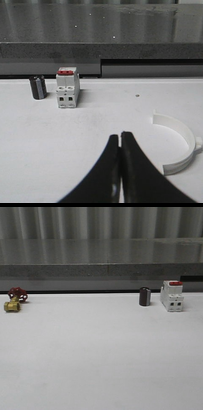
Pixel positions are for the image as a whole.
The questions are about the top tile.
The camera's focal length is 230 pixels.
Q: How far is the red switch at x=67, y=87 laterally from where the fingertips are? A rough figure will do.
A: From here, 11 cm to the left.
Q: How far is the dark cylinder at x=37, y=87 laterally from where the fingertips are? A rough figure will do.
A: From here, 18 cm to the left.
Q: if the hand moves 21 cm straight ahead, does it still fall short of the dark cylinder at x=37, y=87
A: yes
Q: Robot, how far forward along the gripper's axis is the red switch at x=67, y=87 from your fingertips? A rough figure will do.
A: Looks like 32 cm.
